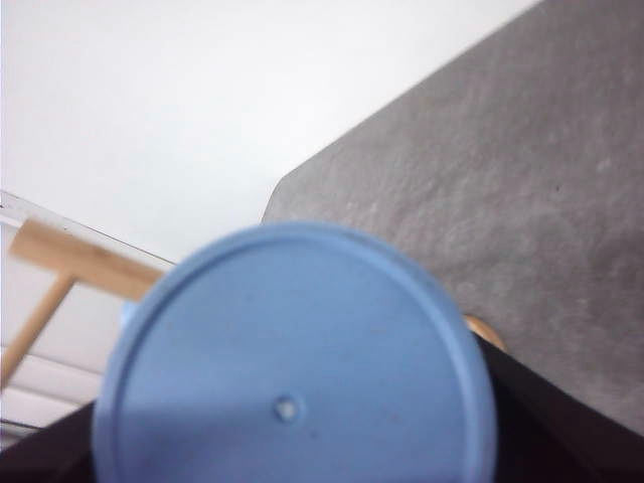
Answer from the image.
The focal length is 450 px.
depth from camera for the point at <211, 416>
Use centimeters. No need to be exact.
Approx. 7 cm
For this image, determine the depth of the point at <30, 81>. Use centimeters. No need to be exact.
Approx. 97 cm
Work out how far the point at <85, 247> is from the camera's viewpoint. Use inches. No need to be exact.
Approx. 11 in
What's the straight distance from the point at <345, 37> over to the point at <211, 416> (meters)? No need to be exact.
Approx. 0.71 m
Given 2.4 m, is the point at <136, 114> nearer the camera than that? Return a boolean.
True
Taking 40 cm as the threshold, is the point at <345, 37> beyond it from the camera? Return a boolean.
True
